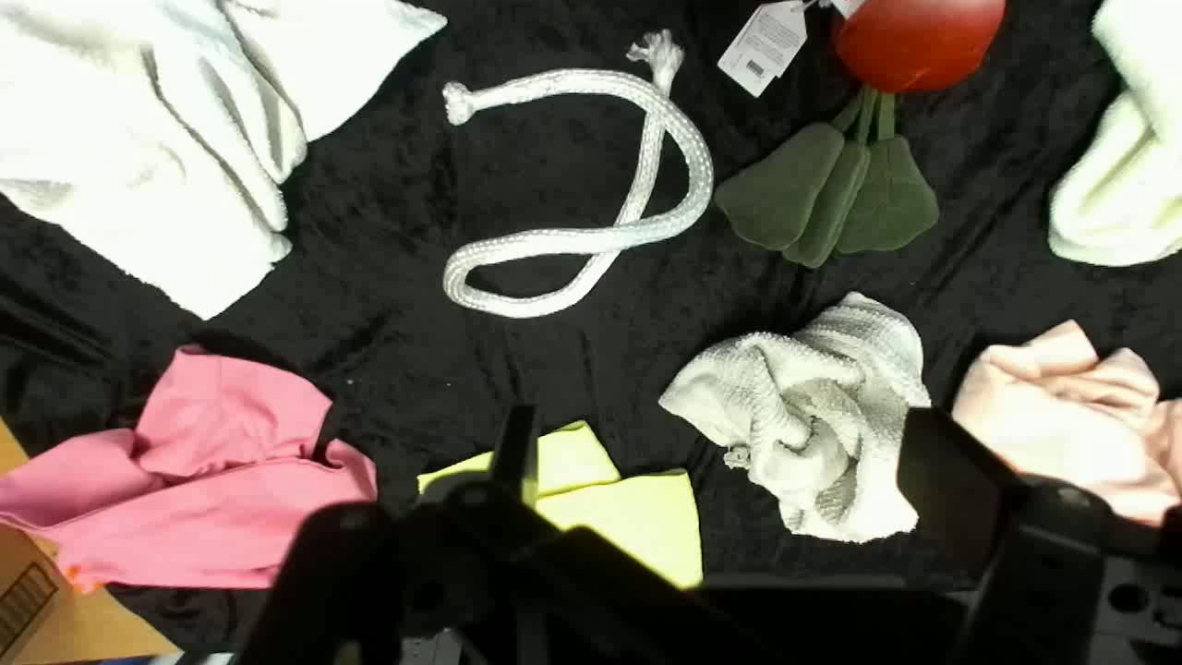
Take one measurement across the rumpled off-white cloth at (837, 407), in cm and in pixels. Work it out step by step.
True size ≈ 14.9 cm
Opposite edges: (761, 486), (914, 328)
Size in pixels = √((914 − 761)² + (486 − 328)²) = 220 px
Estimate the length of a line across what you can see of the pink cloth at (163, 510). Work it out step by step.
True size ≈ 24.0 cm
Opposite edges: (69, 578), (323, 396)
Size in pixels = √((323 − 69)² + (578 − 396)²) = 312 px
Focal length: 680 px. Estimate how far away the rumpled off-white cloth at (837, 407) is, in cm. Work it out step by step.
Depth = focal length × true size ÷ size in pixels = 680 × 14.9 ÷ 220 = 46.1 cm
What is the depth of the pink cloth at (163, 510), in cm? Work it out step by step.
Depth = focal length × true size ÷ size in pixels = 680 × 24.0 ÷ 312 = 52.3 cm
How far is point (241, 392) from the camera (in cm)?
50.8
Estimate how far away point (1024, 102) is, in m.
0.408
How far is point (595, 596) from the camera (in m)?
0.084
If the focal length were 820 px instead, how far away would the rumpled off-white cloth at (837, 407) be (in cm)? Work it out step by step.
Depth = focal length × true size ÷ size in pixels = 820 × 14.9 ÷ 220 = 55.5 cm
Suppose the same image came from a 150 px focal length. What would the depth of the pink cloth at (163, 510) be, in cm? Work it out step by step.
Depth = focal length × true size ÷ size in pixels = 150 × 24.0 ÷ 312 = 11.5 cm
